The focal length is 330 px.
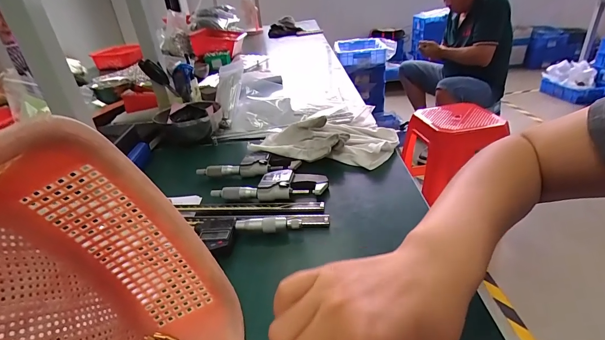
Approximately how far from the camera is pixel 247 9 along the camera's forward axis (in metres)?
2.267

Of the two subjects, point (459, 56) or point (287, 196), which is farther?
point (459, 56)

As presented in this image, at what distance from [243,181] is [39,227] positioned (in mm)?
307

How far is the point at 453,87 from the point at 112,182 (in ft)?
5.786

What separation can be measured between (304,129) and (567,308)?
98.1 centimetres

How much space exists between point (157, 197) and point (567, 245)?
1.115 metres

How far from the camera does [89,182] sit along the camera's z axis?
0.205 metres

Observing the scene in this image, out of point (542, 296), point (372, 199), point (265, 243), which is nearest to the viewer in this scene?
point (265, 243)

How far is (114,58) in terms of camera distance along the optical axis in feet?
5.210

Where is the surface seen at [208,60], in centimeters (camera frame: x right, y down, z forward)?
(-39.9, -46.7, 139.1)

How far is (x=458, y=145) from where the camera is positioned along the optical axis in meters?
1.266

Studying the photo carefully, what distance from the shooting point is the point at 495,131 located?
126.4 cm

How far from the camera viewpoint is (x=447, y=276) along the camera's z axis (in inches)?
7.12

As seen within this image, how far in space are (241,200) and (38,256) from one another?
0.251m

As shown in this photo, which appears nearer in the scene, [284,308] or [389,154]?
[284,308]

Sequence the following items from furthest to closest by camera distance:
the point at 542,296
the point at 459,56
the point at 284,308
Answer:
the point at 459,56, the point at 542,296, the point at 284,308

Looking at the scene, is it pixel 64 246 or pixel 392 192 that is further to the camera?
pixel 392 192

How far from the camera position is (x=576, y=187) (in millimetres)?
269

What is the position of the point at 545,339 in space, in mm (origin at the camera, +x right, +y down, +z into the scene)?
(718, 503, 969)

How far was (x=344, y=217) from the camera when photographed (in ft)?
1.305

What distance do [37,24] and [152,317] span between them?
35.1 centimetres

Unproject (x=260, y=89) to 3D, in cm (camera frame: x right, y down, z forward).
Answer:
(-9.7, -18.7, 75.6)

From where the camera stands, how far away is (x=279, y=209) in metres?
0.411
